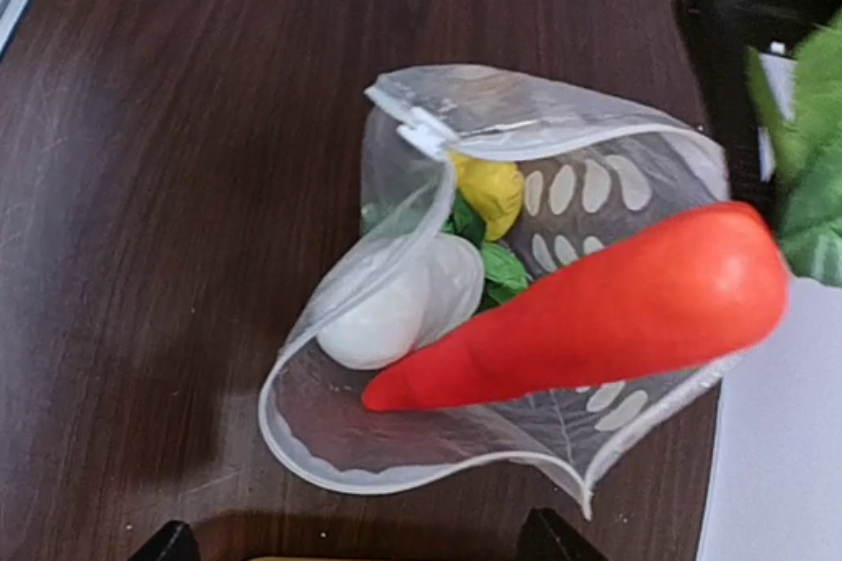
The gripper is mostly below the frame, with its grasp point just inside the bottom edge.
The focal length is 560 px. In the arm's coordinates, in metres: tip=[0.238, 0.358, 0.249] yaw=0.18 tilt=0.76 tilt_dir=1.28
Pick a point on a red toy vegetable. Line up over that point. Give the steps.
Red toy vegetable: pixel (690, 291)
Where the gripper would land: (196, 436)
Gap right in the image ~ 0.085 m
Gap up in the image ~ 0.049 m
Image right, in the arm's axes = (cos(yaw), sin(yaw)) = (cos(0.18), sin(0.18)) = (0.984, 0.179)
Image up, in the arm's axes = (-sin(yaw), cos(yaw)) = (-0.179, 0.984)
Move = gap right * image right + gap up * image up = 0.085 * (0.984, 0.179) + 0.049 * (-0.179, 0.984) = (0.075, 0.063) m
Target = tip + move = (0.238, 0.358) + (0.075, 0.063) = (0.313, 0.421) m
Length of the move = sqrt(0.075**2 + 0.063**2) = 0.098 m
Lined up before the move (within 0.02 m)? 0.098 >= 0.02, so no
